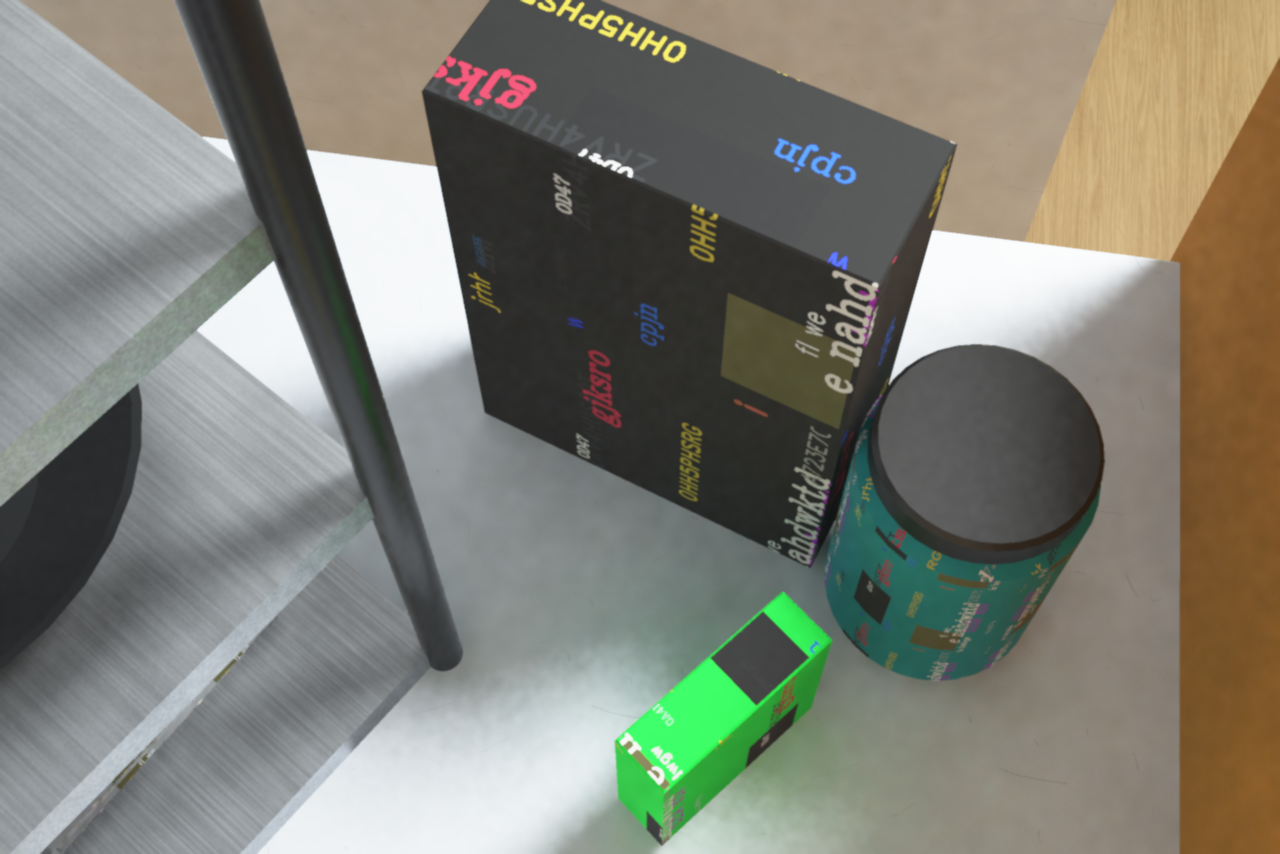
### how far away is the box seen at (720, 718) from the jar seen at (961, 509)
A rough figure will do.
0.11 metres

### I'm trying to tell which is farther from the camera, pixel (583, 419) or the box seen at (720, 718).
pixel (583, 419)

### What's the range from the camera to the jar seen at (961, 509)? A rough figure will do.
0.51 metres

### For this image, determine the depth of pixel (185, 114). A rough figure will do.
1.34 metres

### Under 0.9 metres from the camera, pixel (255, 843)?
yep

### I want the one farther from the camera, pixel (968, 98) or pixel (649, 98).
pixel (968, 98)

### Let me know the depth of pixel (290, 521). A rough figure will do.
0.47 metres

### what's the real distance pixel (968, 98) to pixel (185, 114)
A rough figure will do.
0.66 metres

